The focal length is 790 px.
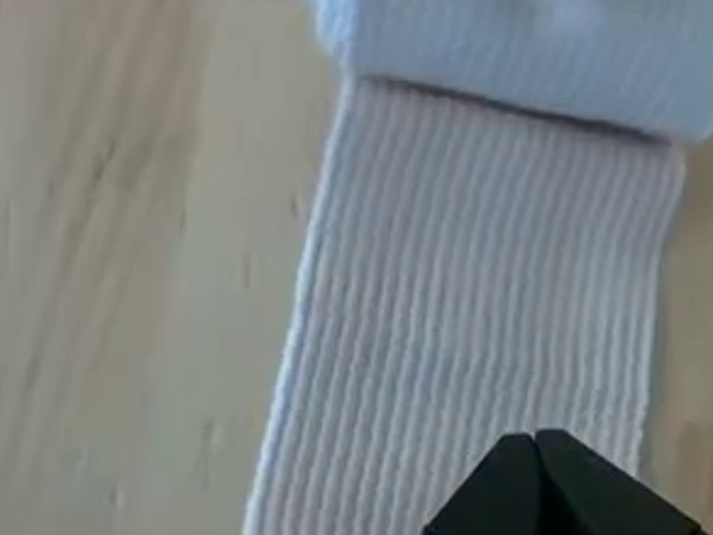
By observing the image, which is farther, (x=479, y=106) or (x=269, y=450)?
(x=479, y=106)

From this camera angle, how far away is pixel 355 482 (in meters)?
0.156

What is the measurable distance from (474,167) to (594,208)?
0.029m

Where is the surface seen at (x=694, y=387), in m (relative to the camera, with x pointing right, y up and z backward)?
(0.074, -0.026, -0.164)

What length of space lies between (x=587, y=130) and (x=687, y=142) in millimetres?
25

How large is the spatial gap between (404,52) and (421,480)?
3.39 inches

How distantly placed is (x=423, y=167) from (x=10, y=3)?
9.3 centimetres

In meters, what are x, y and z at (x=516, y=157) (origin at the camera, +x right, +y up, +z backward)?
(0.036, 0.024, -0.176)

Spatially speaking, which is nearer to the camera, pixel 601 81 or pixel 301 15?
pixel 601 81

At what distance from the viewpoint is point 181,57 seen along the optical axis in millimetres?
178

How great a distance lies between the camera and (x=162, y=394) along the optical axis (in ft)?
0.521

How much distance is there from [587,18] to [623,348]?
6.8cm

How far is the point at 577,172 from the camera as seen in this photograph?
0.176m

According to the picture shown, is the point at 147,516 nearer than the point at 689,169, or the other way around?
the point at 147,516

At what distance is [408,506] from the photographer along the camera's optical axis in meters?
0.155

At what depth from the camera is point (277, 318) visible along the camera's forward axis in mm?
164

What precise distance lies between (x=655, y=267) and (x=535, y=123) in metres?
0.042

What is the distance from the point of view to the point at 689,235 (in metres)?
0.174

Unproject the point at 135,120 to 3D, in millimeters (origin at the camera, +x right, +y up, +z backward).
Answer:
(-45, 30, -174)

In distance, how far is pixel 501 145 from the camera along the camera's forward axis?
17.6 centimetres

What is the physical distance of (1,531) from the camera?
0.494 ft
